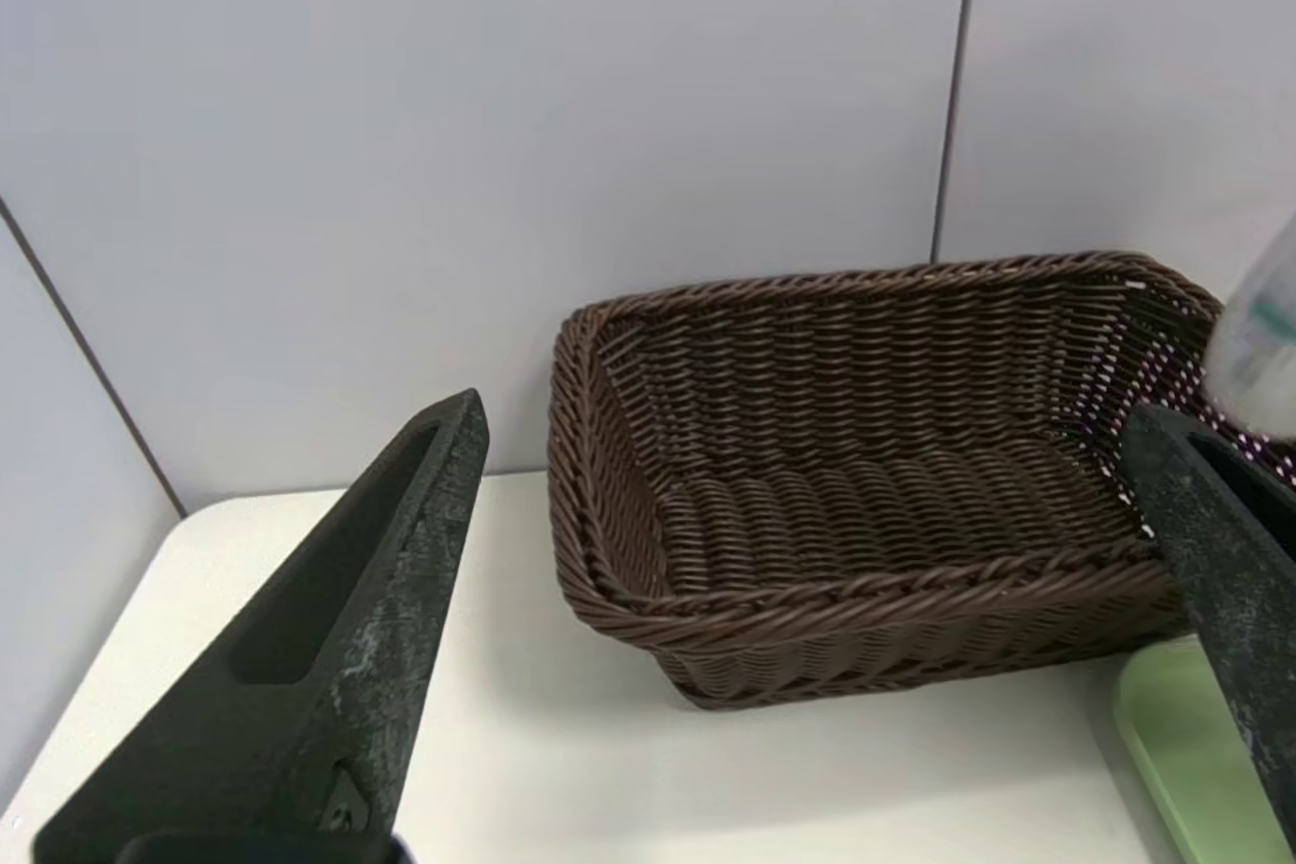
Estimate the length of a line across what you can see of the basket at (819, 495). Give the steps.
Real span ≈ 19.0 cm
Edges: (948, 264), (997, 673)
Span in the image = √((997 - 948)² + (673 - 264)²) = 412 px
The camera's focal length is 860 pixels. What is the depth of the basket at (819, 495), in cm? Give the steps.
Distance from the camera = focal length × real span / span in the image = 860 × 19.0 / 412 = 39.7 cm
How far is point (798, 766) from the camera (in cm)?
33.1
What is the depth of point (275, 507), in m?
0.456
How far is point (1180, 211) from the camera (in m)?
0.416
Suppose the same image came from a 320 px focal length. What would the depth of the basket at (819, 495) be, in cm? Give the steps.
Distance from the camera = focal length × real span / span in the image = 320 × 19.0 / 412 = 14.8 cm
